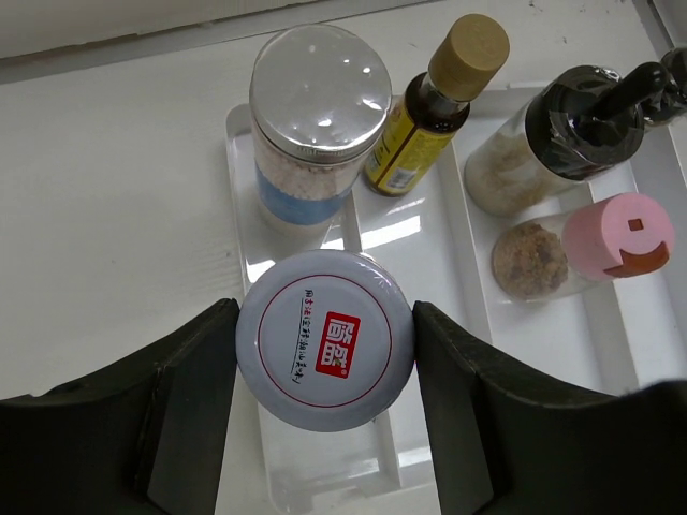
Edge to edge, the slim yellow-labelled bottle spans 3.6 cm.
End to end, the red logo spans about 1.9 cm.
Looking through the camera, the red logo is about 13.2 cm away.
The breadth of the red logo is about 1.0 cm.
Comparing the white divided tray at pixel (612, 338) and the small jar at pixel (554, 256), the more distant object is the white divided tray.
